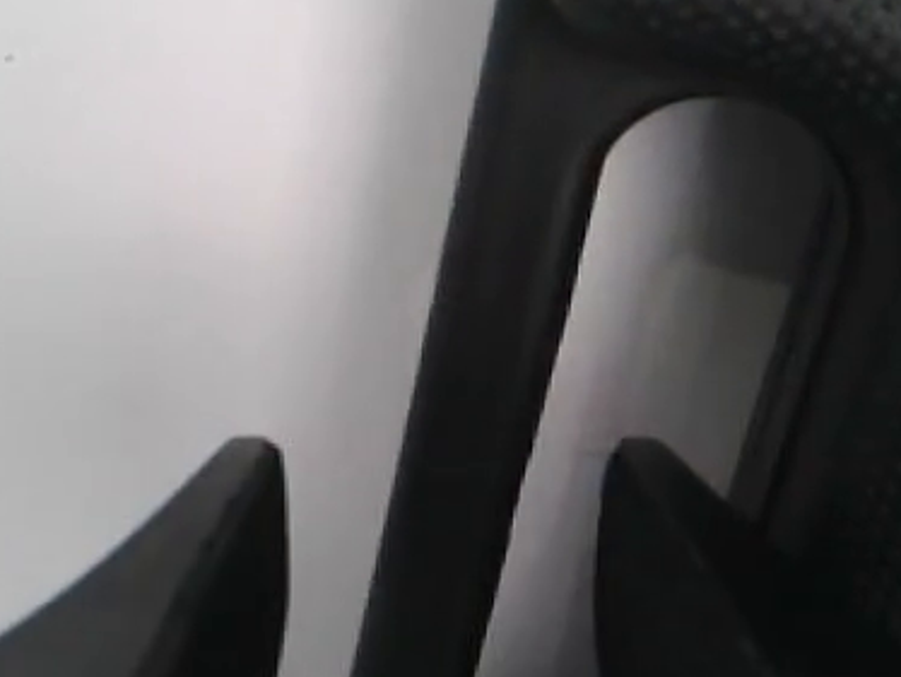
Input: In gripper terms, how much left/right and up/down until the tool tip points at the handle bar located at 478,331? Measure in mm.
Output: 4 to the right, 22 up
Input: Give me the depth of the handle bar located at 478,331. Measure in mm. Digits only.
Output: 126
